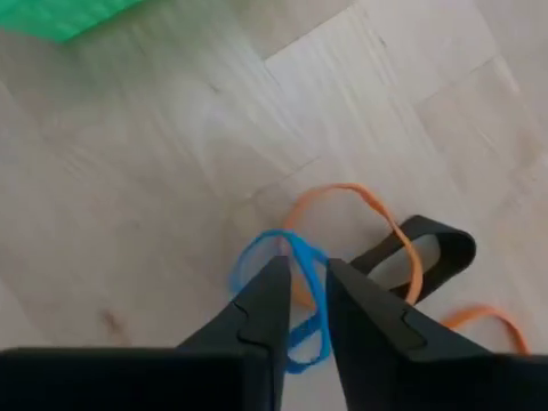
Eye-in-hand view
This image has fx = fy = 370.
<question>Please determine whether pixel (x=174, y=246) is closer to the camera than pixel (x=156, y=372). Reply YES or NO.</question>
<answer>NO</answer>
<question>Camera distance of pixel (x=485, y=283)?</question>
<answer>About 17.3 cm</answer>
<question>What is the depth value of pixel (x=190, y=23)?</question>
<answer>About 15.1 cm</answer>
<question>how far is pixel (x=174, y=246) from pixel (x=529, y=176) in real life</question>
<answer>About 16.4 cm</answer>
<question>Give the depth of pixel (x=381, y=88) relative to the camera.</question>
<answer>About 16.0 cm</answer>
